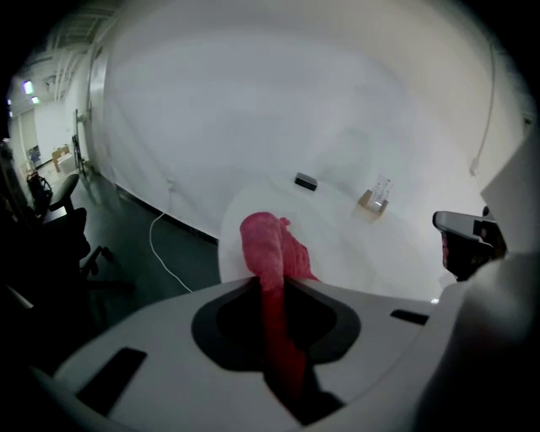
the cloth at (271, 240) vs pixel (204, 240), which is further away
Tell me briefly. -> Pixel (204, 240), I'd say.
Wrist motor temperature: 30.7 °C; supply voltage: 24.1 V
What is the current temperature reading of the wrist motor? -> The wrist motor temperature is 30.7 °C.
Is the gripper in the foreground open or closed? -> Closed around an item
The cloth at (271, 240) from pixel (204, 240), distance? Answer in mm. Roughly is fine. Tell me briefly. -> Approximately 1003 mm.
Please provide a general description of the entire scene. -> A pale robotic gripper holds a red, fabric-like item above a white table, on which a small black object and a small brown item with a clear part also rest. White surfaces stand behind the table, and another gripper-like device is visible on the right. On the left, a dark floor with a white cable and an office chair leads towards a room in the background.
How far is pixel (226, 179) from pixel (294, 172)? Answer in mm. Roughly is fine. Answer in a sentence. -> It's about 340 mm.
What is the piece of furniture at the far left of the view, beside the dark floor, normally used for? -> Sitting on
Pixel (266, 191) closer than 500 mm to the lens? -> Yes
